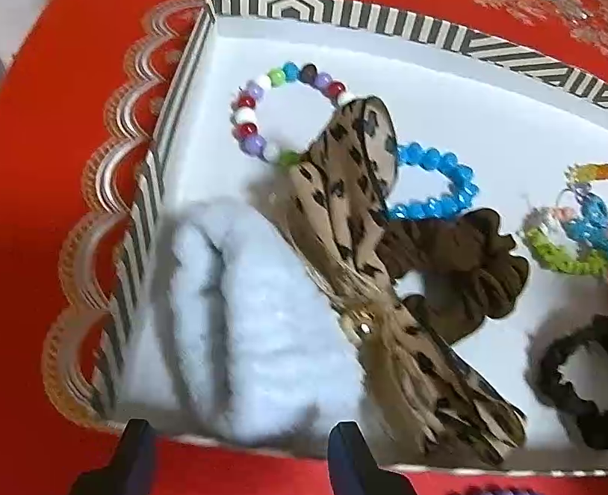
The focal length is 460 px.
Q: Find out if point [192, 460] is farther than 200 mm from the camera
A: No.
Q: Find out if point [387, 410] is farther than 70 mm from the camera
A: Yes.
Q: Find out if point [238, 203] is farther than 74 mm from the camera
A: Yes.
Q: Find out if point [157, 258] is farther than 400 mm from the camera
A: No.
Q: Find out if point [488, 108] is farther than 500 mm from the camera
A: No.
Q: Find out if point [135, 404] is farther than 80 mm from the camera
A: Yes.
